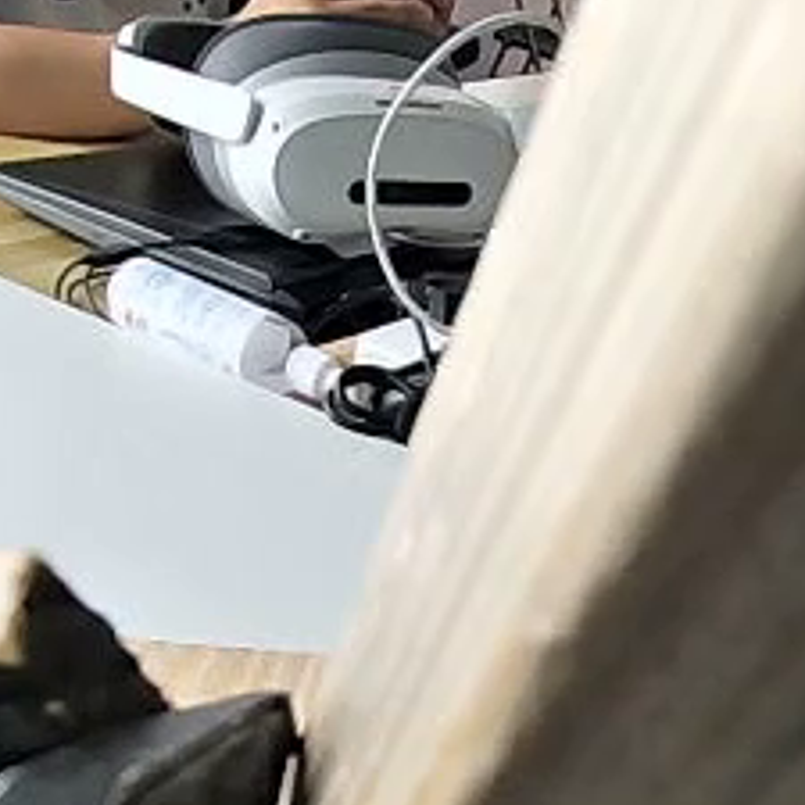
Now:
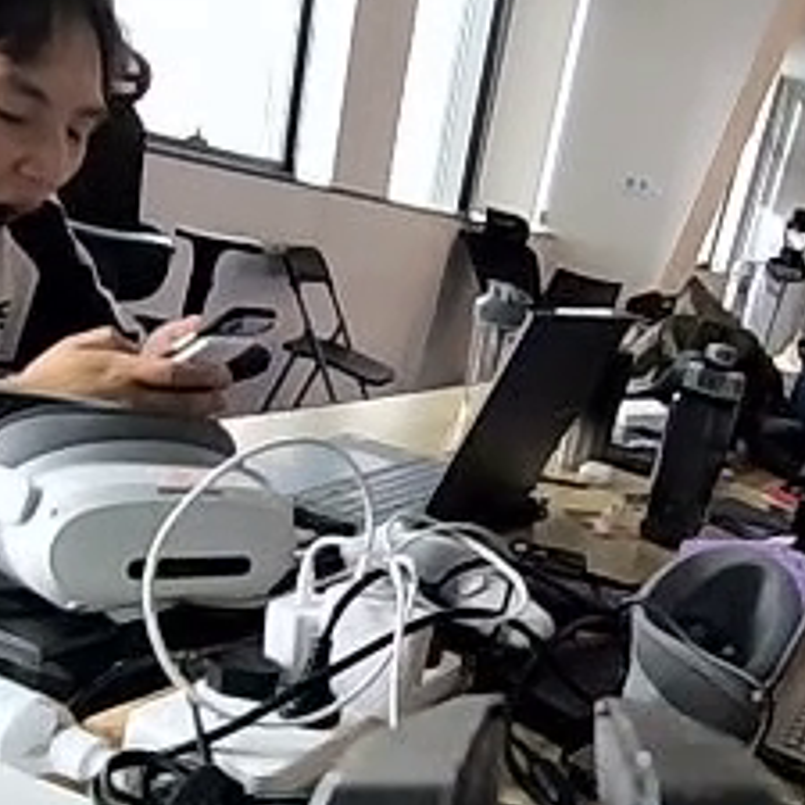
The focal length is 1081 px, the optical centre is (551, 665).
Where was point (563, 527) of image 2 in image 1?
out of view
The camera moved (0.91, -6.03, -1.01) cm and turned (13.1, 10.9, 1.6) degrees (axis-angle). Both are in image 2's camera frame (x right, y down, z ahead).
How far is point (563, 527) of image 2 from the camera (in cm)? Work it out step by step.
Same point in image 1: out of view, so can't triangulate
Depth ≈ 116.8 cm
